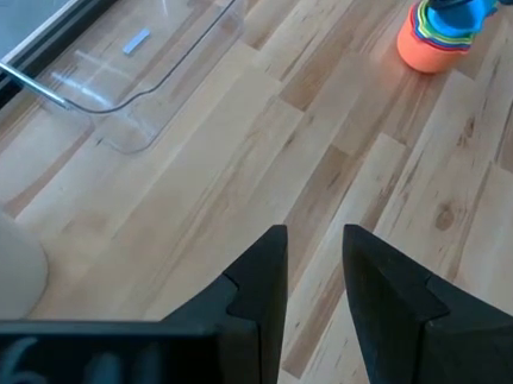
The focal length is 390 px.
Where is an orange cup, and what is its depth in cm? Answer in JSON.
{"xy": [431, 60], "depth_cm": 47.1}
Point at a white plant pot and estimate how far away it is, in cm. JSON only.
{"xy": [2, 288], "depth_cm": 26.9}
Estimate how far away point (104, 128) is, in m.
0.41
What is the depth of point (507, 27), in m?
0.56
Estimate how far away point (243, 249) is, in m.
0.39
